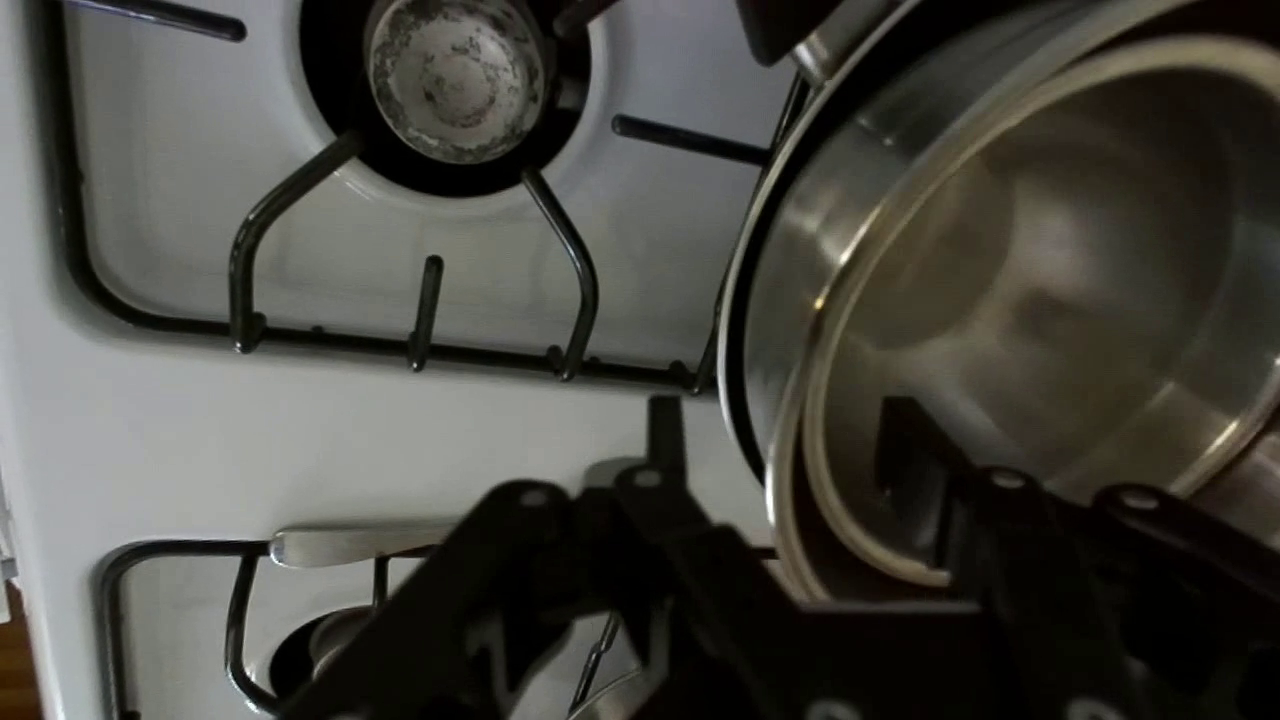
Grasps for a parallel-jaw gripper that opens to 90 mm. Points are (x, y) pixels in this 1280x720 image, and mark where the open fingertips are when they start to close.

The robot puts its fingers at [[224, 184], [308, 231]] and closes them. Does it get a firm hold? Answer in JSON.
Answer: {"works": true}

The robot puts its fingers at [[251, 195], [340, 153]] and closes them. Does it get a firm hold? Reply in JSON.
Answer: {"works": false, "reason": "too_narrow"}

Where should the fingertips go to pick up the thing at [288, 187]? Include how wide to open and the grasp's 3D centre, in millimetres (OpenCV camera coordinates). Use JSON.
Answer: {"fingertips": [[219, 184], [311, 227]], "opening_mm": 30, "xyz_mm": [-131, -54, 255]}

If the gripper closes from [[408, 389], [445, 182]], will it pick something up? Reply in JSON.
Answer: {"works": true}

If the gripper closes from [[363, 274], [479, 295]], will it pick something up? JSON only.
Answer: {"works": true}

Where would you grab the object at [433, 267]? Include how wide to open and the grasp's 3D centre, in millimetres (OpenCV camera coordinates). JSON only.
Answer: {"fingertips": [[384, 286], [459, 296]], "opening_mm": 28, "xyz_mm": [-87, -28, 286]}

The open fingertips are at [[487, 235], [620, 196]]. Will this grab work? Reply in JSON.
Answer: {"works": true}

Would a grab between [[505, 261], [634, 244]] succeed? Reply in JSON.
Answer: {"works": true}

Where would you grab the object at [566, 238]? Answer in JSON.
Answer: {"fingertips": [[535, 265], [608, 250]]}

